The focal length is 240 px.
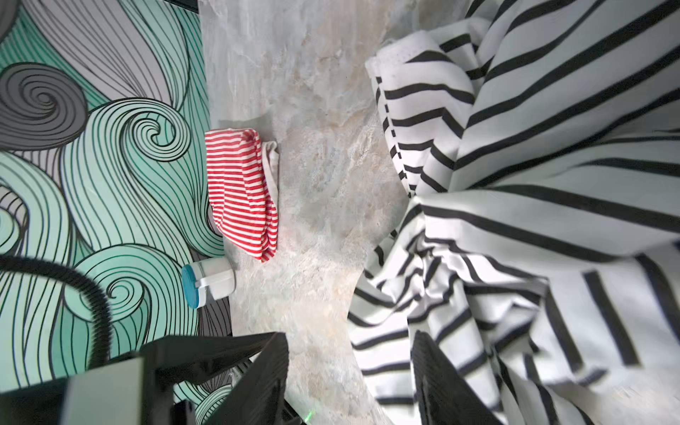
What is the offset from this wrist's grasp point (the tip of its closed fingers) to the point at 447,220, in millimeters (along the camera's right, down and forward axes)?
(55, -45, 36)

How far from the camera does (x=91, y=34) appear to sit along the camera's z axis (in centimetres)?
41.7

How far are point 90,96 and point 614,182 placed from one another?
0.673 metres

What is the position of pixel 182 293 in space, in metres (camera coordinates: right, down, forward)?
(-0.383, 0.183, 0.552)

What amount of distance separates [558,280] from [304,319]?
31.9 centimetres

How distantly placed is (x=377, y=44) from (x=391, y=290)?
197 millimetres

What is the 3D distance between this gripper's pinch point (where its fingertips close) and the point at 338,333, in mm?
232

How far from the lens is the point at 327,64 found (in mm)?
258

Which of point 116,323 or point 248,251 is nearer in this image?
point 248,251

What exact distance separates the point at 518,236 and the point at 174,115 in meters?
0.638

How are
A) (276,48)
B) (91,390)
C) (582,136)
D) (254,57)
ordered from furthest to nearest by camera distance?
(254,57) > (276,48) > (582,136) > (91,390)

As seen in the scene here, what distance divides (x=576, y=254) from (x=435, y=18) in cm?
17.5

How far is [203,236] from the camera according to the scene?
572 mm

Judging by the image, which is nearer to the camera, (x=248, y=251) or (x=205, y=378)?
(x=205, y=378)

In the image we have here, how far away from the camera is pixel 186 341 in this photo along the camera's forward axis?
167mm

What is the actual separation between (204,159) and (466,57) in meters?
0.583

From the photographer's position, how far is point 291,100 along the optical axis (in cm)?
31.1

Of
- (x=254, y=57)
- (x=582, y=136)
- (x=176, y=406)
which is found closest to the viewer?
(x=582, y=136)

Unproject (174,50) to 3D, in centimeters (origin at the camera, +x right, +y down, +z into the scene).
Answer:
(-36.6, -31.3, 50.2)

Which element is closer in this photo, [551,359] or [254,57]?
[551,359]

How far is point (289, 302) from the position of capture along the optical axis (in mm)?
379

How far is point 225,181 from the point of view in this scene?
1.349 ft

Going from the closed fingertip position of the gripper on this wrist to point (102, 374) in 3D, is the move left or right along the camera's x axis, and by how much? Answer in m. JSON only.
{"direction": "left", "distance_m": 0.093}

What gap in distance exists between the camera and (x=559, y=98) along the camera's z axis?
11.2cm

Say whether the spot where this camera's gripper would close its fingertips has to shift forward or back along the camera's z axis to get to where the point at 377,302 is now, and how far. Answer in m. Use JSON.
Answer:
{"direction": "forward", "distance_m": 0.069}

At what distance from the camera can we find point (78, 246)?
427 millimetres

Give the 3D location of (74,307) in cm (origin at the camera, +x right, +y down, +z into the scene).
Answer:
(-49.3, 16.6, 43.0)
